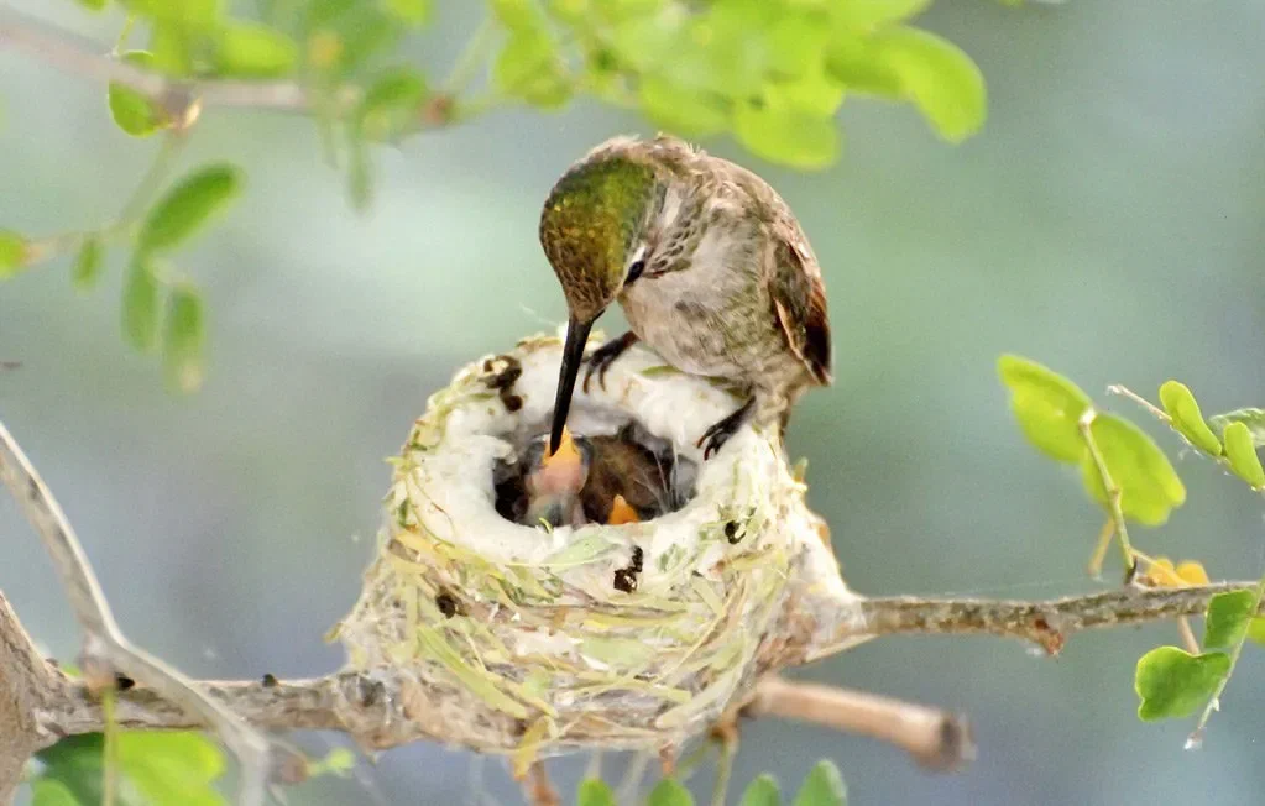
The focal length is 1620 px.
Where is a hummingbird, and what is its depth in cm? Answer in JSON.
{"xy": [688, 276], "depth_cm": 15.6}
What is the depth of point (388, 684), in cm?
14.0
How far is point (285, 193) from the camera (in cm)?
17.9
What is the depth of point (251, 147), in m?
0.17
